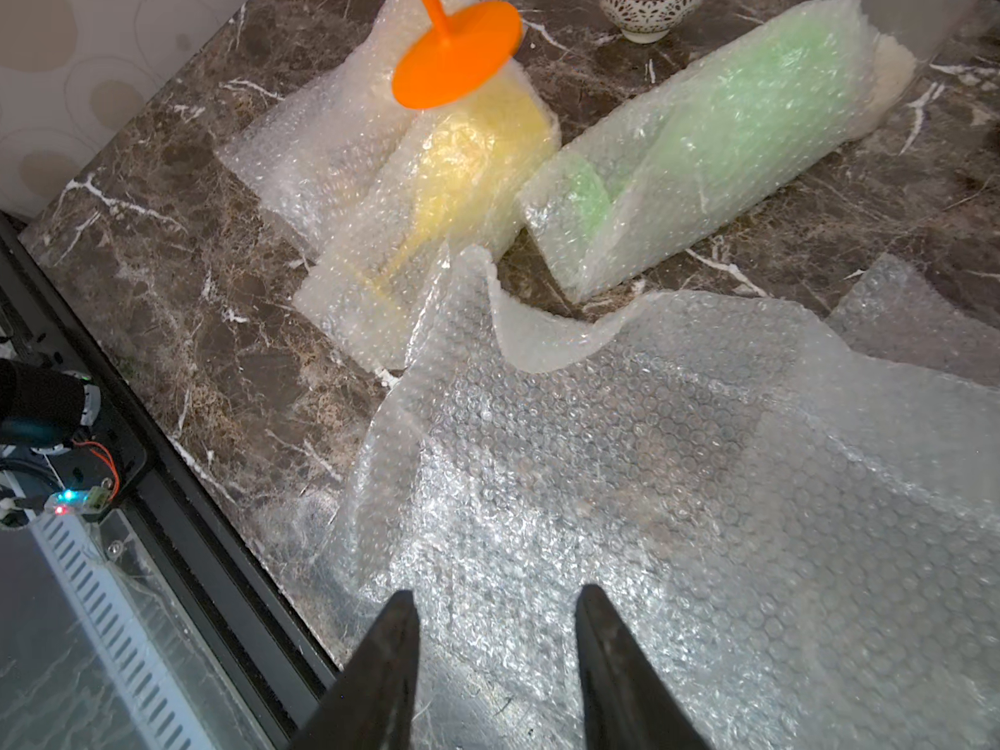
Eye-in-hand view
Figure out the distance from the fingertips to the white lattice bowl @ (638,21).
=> The gap is 42.9 cm.
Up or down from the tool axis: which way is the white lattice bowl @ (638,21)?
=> Move up.
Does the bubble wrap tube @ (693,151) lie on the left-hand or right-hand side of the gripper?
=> Right, that's it.
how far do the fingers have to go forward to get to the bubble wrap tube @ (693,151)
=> Around 23.7 cm to go.
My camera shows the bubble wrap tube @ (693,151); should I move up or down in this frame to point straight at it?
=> The gripper should go up.
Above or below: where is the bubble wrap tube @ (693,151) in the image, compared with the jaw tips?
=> In the image, the bubble wrap tube @ (693,151) is above the jaw tips.
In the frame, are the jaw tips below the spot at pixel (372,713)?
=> No.
